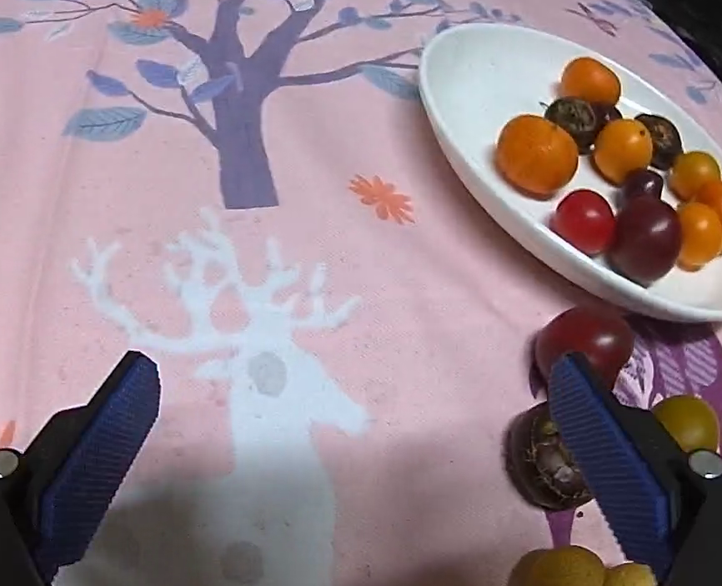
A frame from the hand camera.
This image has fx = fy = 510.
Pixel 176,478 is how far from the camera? approx. 146 millimeters
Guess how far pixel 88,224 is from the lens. approx. 186 millimeters
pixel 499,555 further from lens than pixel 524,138 no
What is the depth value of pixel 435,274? approx. 215 millimeters
